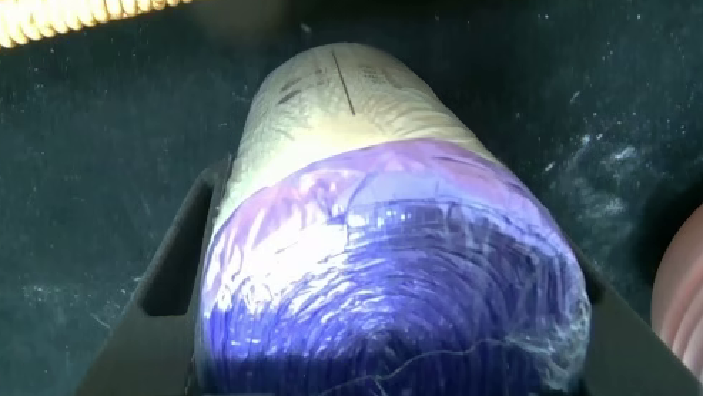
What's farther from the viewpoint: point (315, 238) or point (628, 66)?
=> Point (628, 66).
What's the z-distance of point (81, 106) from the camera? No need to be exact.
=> 6 inches.
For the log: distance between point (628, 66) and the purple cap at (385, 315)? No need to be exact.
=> 6 inches.
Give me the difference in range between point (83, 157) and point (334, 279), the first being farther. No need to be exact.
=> 4 inches.
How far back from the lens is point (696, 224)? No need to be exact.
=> 7 inches.
